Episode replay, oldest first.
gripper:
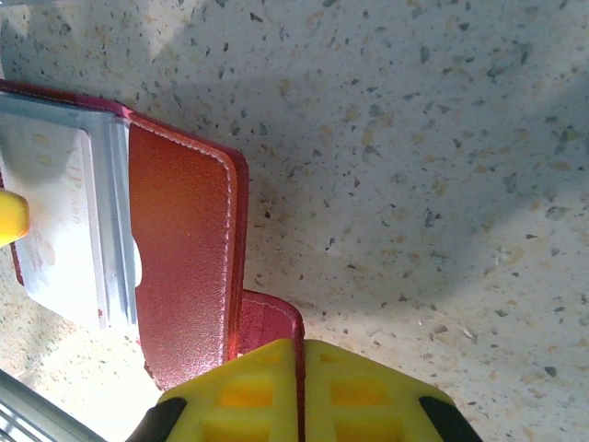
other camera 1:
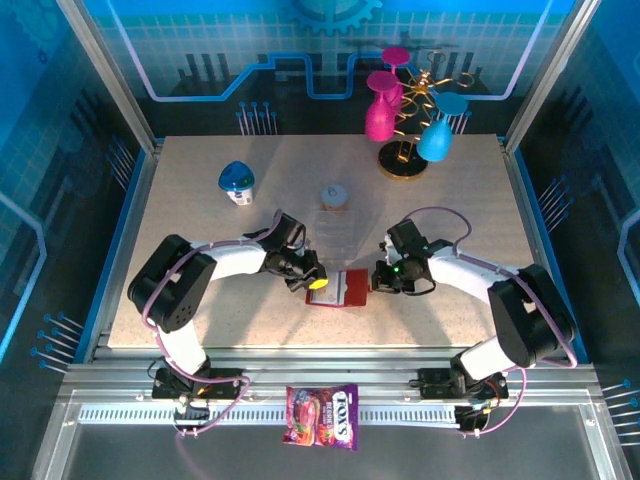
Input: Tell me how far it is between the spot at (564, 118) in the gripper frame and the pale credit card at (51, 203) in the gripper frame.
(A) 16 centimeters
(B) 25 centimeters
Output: A
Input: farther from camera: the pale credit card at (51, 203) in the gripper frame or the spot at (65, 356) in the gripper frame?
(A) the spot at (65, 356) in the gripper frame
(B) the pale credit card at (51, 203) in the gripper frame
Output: A
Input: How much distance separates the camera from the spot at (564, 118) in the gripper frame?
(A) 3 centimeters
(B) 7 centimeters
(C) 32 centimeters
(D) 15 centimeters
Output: B
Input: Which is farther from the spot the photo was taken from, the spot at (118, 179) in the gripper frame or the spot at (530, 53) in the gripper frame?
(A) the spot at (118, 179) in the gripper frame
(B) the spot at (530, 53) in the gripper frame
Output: A
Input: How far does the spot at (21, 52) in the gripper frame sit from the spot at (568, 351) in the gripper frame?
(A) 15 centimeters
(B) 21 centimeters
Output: B
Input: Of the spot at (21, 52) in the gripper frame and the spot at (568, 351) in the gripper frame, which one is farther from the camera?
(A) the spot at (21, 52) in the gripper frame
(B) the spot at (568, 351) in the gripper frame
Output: A
